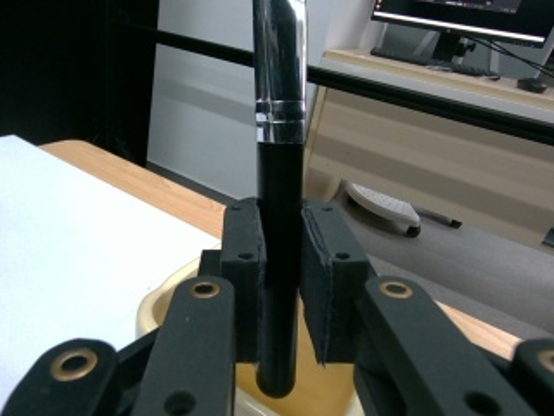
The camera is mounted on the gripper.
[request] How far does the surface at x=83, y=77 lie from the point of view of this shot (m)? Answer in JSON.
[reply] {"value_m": 1.32}
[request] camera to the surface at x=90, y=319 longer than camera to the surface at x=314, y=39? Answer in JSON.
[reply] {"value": false}
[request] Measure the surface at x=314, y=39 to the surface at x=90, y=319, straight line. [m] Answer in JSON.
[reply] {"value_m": 1.21}
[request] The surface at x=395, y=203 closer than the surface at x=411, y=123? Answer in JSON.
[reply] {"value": false}
